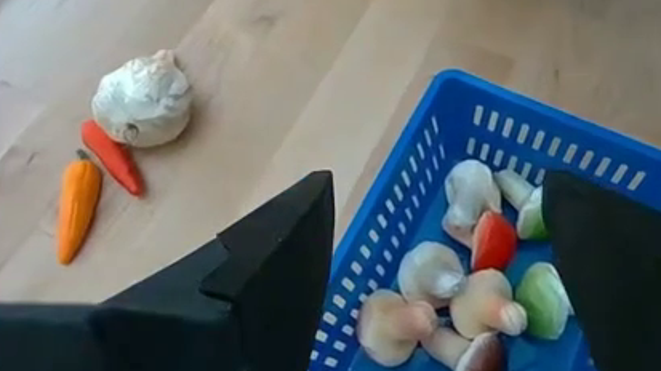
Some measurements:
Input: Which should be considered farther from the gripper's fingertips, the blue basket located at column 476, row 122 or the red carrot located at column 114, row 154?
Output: the red carrot
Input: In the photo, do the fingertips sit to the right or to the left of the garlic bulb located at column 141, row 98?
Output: right
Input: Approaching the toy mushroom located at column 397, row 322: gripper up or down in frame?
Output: down
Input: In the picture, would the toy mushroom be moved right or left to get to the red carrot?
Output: left
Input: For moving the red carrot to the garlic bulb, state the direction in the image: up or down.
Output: up
